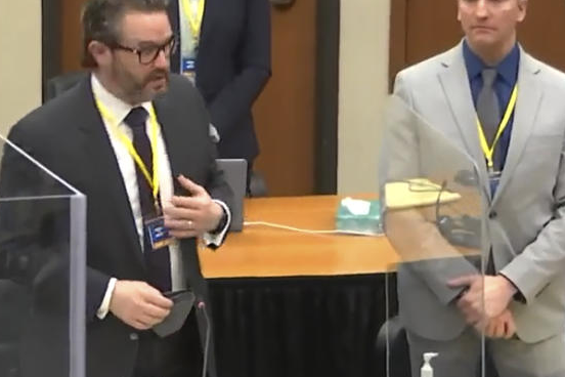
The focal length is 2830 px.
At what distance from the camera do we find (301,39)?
11.7m

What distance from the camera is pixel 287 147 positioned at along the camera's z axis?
38.9 feet

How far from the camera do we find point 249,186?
8964 millimetres

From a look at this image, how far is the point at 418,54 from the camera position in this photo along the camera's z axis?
11859 mm

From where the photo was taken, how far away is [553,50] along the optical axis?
1203cm

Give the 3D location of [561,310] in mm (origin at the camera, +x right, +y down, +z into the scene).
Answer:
(615, 270, 6258)

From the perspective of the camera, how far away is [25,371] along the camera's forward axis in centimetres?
379

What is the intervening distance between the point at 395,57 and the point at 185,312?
6340 millimetres

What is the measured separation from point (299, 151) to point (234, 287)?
177 inches

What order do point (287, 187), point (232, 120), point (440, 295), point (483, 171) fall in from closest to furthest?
point (440, 295) → point (483, 171) → point (232, 120) → point (287, 187)

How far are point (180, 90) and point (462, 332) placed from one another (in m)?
1.21

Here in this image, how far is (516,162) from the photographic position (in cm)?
611

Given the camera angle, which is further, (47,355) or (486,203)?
(486,203)

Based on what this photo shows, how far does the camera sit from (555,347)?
6.24 meters

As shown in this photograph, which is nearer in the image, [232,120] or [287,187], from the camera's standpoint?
[232,120]

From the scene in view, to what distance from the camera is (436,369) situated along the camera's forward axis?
516 centimetres

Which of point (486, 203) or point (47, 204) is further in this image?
point (486, 203)

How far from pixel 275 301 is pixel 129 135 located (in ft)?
6.18

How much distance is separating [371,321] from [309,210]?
41.4 inches

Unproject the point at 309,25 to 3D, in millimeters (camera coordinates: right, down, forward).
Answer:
(112, -676, 11737)

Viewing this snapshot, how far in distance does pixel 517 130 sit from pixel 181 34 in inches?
110

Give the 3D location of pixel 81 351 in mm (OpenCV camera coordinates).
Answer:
(-246, 199, 3457)

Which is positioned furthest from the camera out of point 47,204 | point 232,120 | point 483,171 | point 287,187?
point 287,187
